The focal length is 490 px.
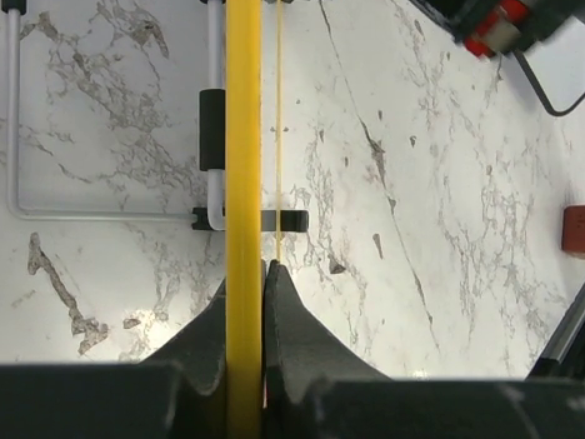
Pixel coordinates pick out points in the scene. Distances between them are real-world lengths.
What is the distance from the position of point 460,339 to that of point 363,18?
0.293m

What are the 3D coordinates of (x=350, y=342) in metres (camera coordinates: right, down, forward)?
(0.042, 0.089, 0.360)

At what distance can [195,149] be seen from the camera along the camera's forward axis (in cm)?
27.7

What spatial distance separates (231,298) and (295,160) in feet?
0.822

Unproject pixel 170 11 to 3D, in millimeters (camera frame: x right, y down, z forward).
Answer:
(-68, -116, 268)

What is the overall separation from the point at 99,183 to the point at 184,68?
0.083 m

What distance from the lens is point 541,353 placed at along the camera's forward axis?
573 mm

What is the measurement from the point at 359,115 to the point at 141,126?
17.6 centimetres

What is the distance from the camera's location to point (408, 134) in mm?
411

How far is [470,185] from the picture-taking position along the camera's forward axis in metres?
0.475

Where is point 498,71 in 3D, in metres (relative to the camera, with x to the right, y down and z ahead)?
(0.213, -0.153, 0.516)

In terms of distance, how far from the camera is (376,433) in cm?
3.2

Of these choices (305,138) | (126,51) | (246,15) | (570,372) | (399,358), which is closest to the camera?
(246,15)

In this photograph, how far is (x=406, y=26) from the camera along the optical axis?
0.413m

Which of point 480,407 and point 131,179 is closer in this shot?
point 480,407

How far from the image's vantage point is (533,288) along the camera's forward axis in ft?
1.829

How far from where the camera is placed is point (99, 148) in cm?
24.0

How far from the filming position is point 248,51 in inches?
3.11

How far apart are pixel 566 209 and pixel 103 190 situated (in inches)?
22.43

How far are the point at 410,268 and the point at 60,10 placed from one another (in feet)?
1.015

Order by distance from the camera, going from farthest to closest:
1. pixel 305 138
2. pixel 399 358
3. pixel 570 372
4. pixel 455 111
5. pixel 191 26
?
pixel 570 372 > pixel 455 111 > pixel 399 358 > pixel 305 138 > pixel 191 26

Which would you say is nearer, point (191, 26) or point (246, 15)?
point (246, 15)

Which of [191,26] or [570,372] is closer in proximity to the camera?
[191,26]
